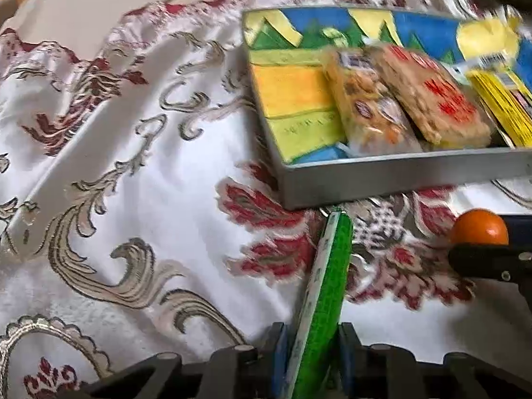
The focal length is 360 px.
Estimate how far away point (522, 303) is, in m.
0.172
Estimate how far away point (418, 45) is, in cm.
35.1
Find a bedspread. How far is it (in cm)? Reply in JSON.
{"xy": [118, 183], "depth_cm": 20.5}
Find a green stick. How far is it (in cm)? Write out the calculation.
Location: (323, 299)
Edge pixels: (299, 318), (337, 328)
Size in the image = √((337 - 299)² + (328 - 318)²) = 39 px
Physical size ≈ 1.6 cm
Distance from the camera = focal length · physical size / size in the image = 360 · 1.6 / 39 = 14.8 cm
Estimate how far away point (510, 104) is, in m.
0.247
